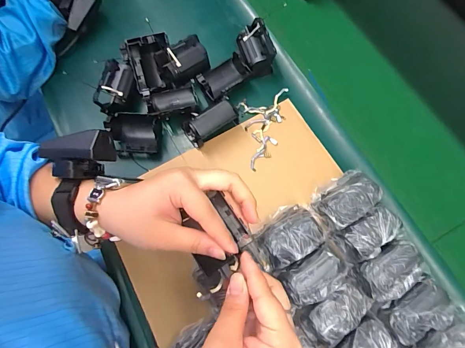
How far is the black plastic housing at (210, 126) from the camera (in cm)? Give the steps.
Opposite edges: (187, 137), (235, 108)
Real span ≈ 7.6 cm
Span in the image = √((235 − 187)² + (137 − 108)²) = 56 px
Focal length ≈ 310 px
Distance from the camera = focal length × real span / span in the image = 310 × 7.6 / 56 = 42.1 cm
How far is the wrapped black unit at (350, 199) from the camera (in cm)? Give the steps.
Opposite edges: (322, 222), (377, 184)
Real span ≈ 8.0 cm
Span in the image = √((377 − 322)² + (222 − 184)²) = 67 px
Distance from the camera = focal length × real span / span in the image = 310 × 8.0 / 67 = 37.0 cm
